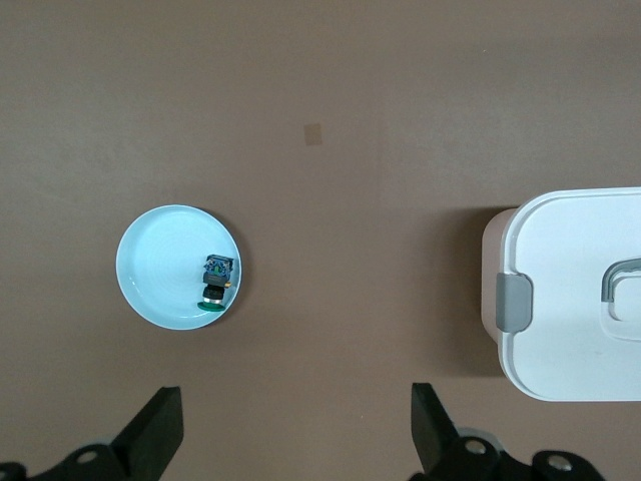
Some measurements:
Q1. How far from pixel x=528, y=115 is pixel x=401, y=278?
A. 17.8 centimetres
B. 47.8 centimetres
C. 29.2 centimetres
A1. C

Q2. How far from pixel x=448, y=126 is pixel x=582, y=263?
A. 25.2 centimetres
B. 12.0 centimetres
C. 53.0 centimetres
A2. A

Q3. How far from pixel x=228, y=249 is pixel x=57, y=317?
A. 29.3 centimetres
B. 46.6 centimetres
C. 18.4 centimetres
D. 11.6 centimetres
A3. A

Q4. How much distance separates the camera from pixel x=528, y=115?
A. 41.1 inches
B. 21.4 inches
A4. B

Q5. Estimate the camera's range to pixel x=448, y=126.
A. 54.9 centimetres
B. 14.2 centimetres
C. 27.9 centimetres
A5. A

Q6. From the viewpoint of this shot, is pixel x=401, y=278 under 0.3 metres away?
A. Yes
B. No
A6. B

